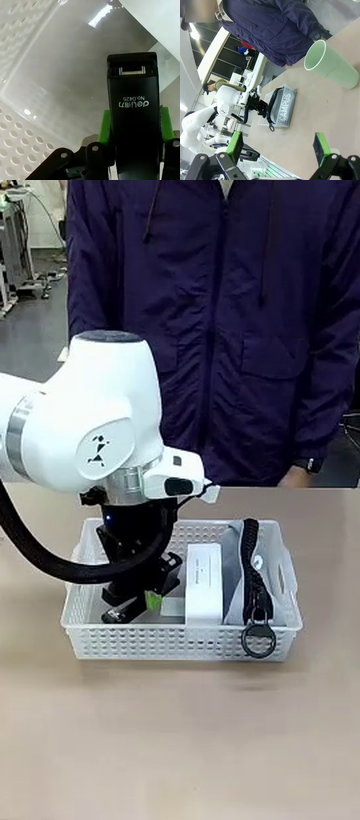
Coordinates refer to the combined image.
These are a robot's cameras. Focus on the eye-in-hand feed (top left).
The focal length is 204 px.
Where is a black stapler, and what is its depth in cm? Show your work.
Pixel: (131, 109)
Edges: (111, 124), (160, 120)
Span in pixels = sqrt((160 - 111)**2 + (124 - 120)**2) = 49 px
Physical span ~ 2.8 cm
Depth = focal length * physical span / span in pixels = 204 * 2.8 / 49 = 11.7 cm
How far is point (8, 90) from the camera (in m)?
0.169
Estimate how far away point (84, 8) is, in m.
0.148
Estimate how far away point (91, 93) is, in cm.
17.2
